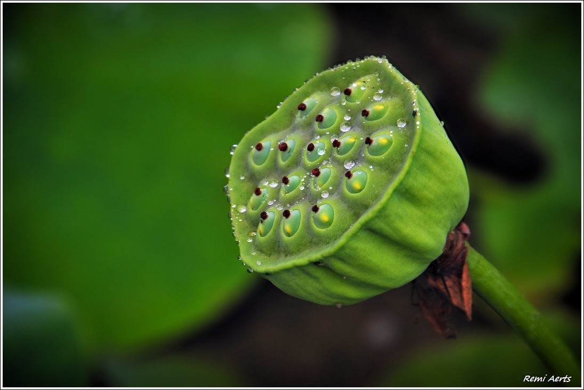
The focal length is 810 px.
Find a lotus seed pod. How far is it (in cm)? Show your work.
Location: (346, 187)
Opposite edges: (269, 279), (423, 96)
Size in pixels = √((423 − 269)² + (279 − 96)²) = 239 px
True size ≈ 8.4 cm
Distance = focal length × true size ÷ size in pixels = 810 × 8.4 ÷ 239 = 28.5 cm
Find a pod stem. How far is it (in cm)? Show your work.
Location: (520, 316)
Opposite edges: (467, 244), (578, 382)
Size in pixels = √((578 − 467)² + (382 − 244)²) = 177 px
True size ≈ 6.7 cm
Distance = focal length × true size ÷ size in pixels = 810 × 6.7 ÷ 177 = 30.7 cm
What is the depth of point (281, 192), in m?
0.291
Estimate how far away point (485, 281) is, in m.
0.303
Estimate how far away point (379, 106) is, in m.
0.283
